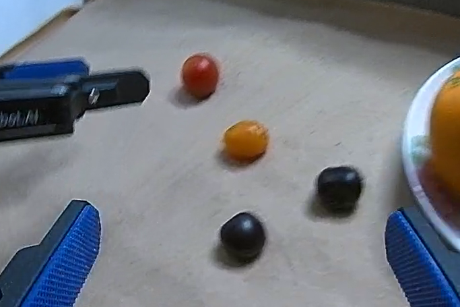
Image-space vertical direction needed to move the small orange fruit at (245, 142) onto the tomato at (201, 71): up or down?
Up
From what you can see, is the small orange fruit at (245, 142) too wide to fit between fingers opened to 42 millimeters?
No
